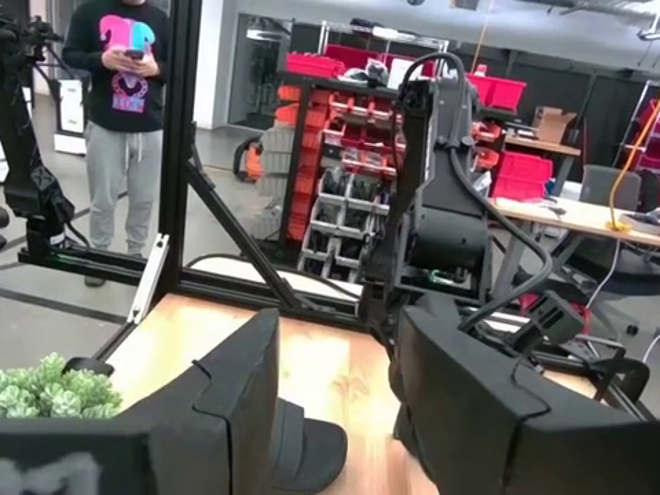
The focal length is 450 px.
the spot at (244, 448) distance to camera (centimeters) = 6.5
the spot at (355, 112) vs the spot at (283, 373) farther = spot at (355, 112)
the spot at (531, 418) compared to the spot at (2, 314), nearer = spot at (531, 418)
the spot at (648, 36) depth value (centimeters) = 371.9
the spot at (220, 256) camera depth (centimeters) = 89.5
Distance (the spot at (531, 418), the spot at (283, 373)) (centimeters) = 57.8
